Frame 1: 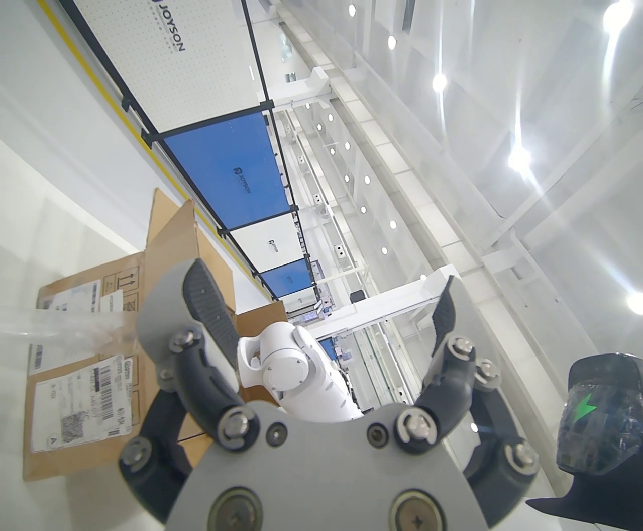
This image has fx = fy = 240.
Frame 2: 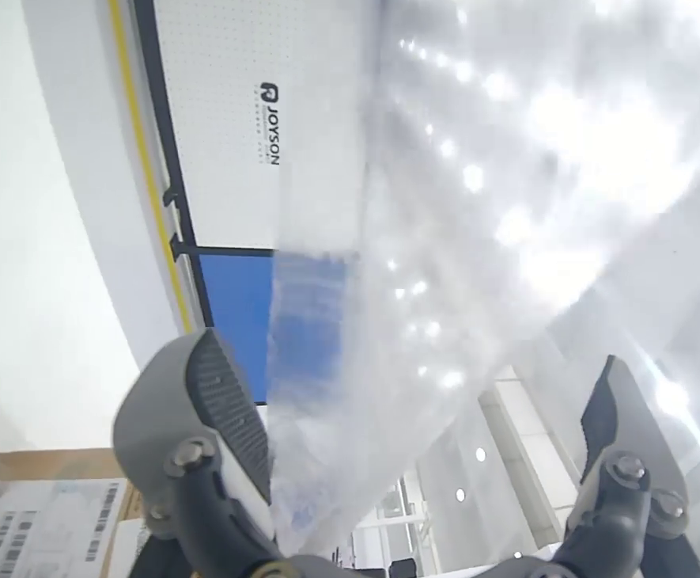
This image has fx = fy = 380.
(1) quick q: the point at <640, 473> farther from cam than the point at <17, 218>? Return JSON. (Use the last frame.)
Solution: {"value": false}
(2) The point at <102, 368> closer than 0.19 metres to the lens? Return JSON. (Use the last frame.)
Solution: {"value": false}
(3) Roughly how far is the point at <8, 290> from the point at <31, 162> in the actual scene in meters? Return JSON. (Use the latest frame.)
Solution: {"value_m": 0.10}
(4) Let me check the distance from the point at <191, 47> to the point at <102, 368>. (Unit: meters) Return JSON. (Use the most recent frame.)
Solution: {"value_m": 1.99}
